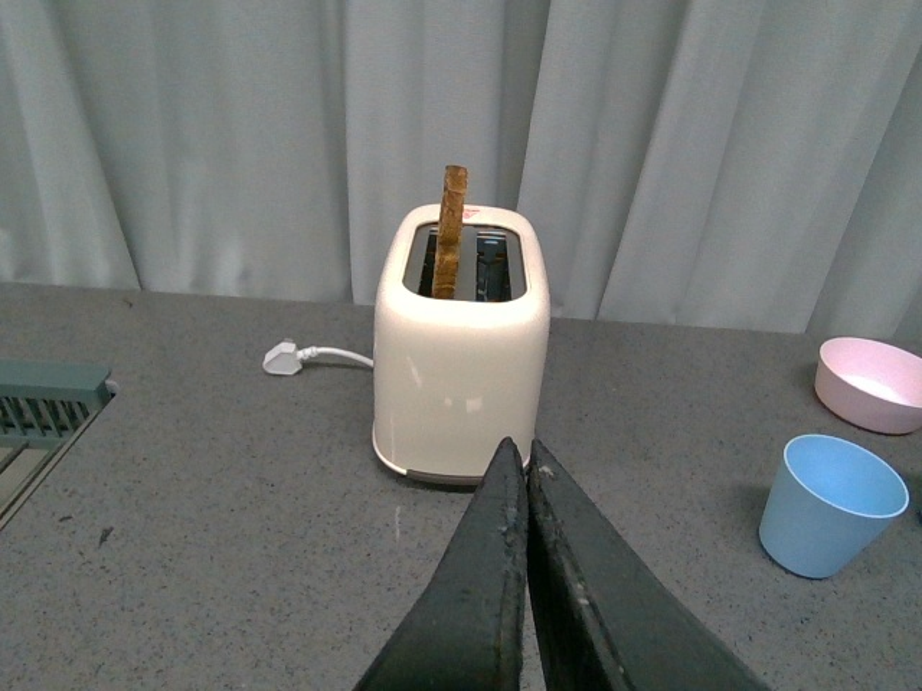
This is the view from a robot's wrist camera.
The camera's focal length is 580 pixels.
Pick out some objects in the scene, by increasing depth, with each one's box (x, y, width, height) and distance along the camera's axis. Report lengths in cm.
- white toaster: [372, 204, 178, 280], 39.9 cm
- blue cup: [759, 435, 150, 144], 42.1 cm
- green dish rack: [0, 358, 112, 172], 56.8 cm
- pink bowl: [815, 337, 107, 98], 61.3 cm

